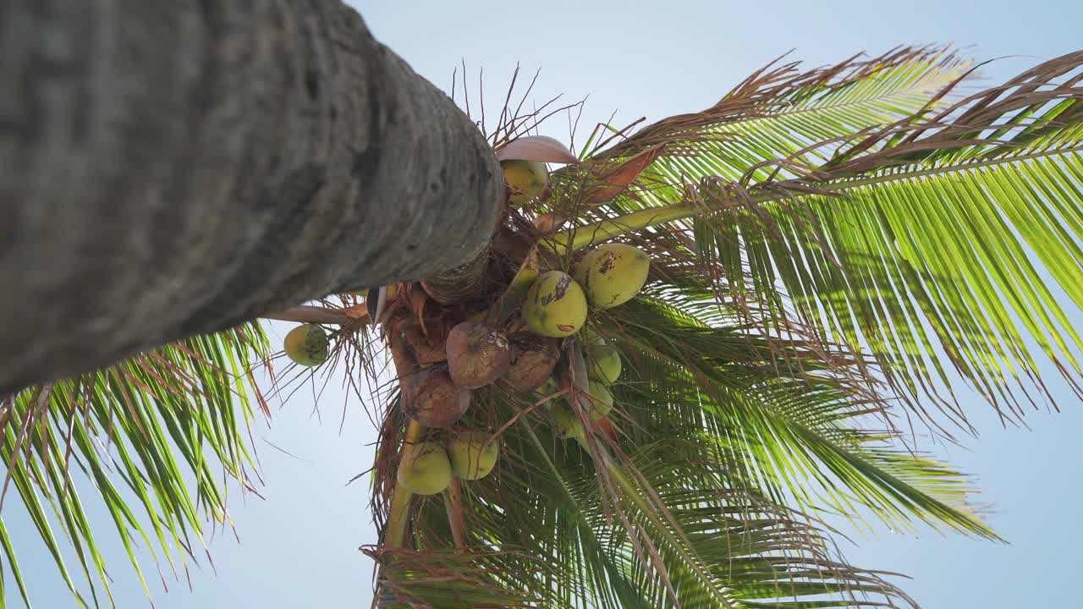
depth of the brown coconut at x=476, y=354 ... 9.0 feet
the coconut bunch camera range ... 9.0 feet
depth of the coconut at x=613, y=274 ... 9.2 feet
the point at x=135, y=77 depth from viewpoint ... 3.6 feet
closest to lens, the point at x=471, y=458 or the point at x=307, y=199 ... the point at x=307, y=199
the point at x=134, y=102 observed depth ... 3.6 feet
